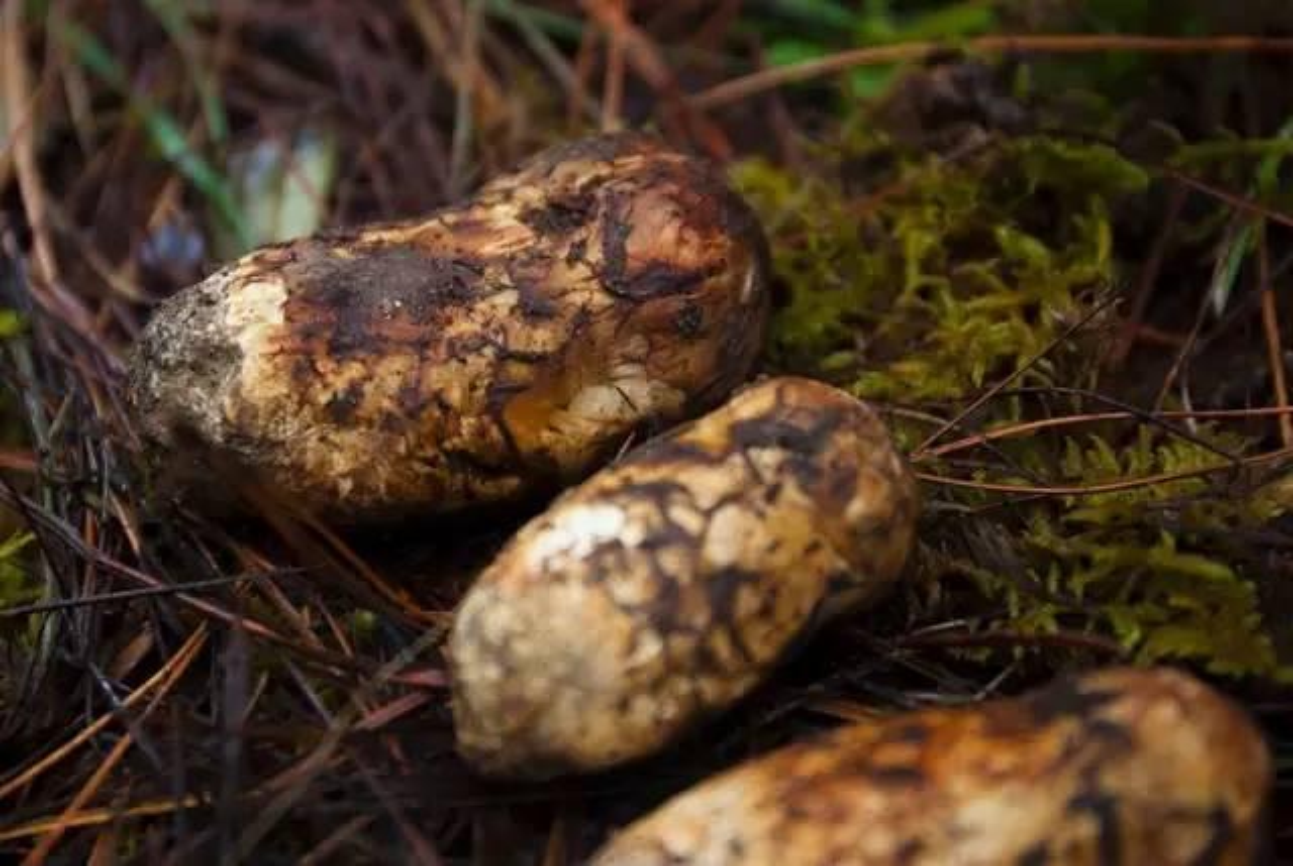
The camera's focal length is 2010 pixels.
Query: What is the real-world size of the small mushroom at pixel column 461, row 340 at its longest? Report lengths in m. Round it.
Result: 0.09 m
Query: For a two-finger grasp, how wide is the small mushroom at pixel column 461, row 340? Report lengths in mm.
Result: 39 mm
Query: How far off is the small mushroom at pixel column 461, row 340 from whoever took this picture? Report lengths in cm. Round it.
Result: 27 cm
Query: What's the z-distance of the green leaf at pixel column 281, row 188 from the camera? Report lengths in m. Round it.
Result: 0.35 m
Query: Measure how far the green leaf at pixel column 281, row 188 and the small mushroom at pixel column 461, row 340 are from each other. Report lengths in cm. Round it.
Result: 10 cm
